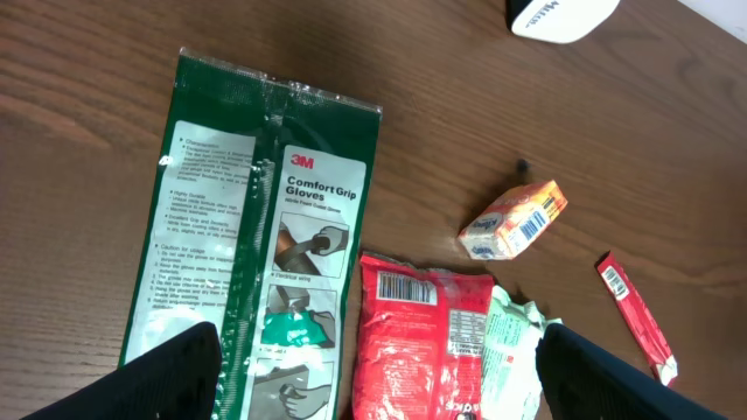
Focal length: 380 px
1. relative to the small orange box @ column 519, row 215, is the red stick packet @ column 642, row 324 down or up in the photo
down
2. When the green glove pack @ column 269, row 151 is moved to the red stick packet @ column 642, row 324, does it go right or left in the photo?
right
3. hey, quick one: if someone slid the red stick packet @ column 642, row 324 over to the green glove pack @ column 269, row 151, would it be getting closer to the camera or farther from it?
closer
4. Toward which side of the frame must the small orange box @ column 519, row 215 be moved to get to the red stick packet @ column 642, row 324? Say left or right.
right
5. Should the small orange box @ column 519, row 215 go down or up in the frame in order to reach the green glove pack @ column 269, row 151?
up
